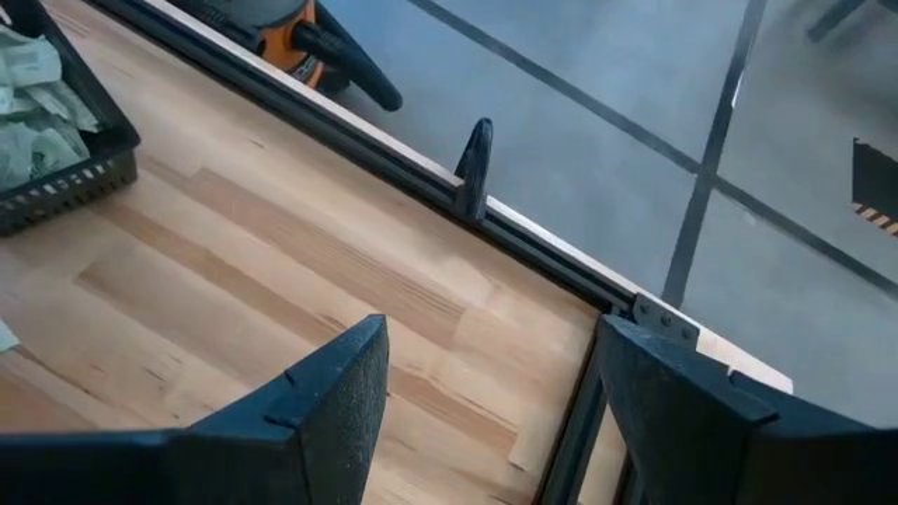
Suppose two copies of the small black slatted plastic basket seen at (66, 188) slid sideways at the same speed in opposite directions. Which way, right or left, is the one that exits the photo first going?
left

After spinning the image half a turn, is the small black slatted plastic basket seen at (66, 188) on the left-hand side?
no

